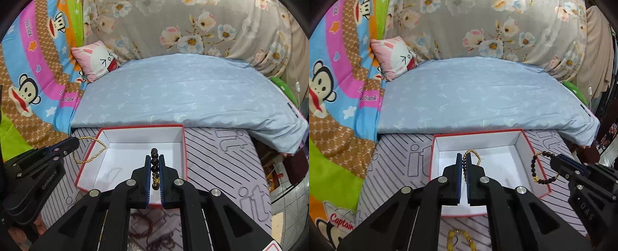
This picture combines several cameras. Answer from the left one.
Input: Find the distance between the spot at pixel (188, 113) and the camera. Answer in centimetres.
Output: 35.3 centimetres
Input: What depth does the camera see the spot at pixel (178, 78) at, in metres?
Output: 0.560 metres
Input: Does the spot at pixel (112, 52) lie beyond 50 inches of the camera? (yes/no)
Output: no
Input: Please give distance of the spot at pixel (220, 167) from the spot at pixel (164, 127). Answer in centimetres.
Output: 17.1 centimetres
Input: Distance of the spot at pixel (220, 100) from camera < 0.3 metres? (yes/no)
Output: no
